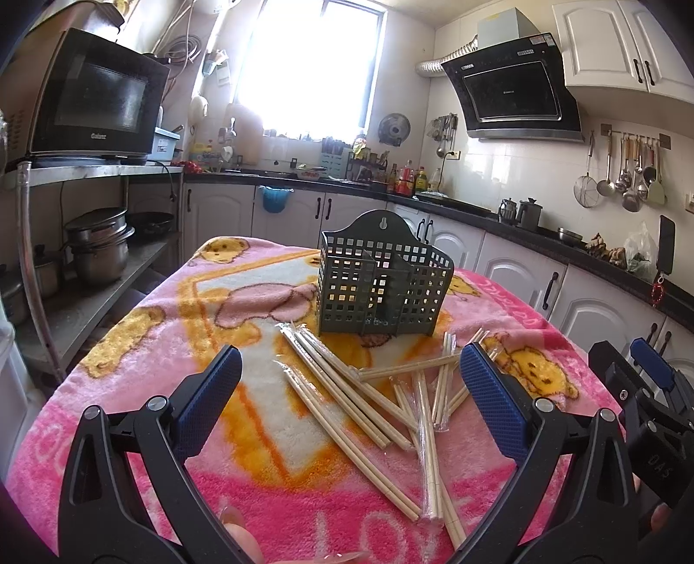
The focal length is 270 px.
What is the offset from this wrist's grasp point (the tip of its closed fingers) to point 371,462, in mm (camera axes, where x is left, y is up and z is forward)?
(-20, -110, 41)

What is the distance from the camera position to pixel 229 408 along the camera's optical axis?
20.0 centimetres

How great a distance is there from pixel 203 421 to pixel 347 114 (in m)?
2.351

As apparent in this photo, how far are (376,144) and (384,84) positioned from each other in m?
0.595

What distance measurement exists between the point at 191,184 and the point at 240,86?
1060 mm

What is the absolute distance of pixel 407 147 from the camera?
2099mm

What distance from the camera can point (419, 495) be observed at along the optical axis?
0.471ft

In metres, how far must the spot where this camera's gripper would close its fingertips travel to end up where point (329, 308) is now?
0.211

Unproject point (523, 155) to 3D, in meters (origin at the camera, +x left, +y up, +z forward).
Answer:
(-1.063, 0.730, 1.226)

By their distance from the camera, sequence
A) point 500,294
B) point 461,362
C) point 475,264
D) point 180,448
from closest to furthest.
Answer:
point 180,448 < point 461,362 < point 500,294 < point 475,264

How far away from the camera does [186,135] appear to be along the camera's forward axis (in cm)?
135.7

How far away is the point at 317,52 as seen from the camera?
167.6cm

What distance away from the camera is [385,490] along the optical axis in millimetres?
145

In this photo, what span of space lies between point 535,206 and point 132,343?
5.151 feet

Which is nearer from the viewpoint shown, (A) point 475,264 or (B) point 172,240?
(A) point 475,264

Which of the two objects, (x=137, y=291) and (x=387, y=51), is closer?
(x=137, y=291)

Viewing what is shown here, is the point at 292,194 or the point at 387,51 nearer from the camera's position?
the point at 292,194

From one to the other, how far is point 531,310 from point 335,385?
519mm

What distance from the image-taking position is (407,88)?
6.306 ft

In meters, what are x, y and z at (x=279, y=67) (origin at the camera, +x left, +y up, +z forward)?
(0.544, 1.701, 1.635)

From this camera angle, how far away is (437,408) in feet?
0.747

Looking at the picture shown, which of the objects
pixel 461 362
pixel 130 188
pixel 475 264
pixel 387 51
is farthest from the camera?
pixel 387 51

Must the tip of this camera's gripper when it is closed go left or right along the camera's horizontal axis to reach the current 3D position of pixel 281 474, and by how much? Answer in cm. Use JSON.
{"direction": "left", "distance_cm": 4.7}

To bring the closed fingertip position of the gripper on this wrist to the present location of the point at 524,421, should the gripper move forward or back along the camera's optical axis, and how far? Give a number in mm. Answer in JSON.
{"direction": "back", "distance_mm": 74}

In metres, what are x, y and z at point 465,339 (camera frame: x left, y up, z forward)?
(-0.185, -0.098, 0.380)

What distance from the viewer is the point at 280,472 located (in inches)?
6.03

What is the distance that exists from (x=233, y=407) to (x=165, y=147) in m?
1.288
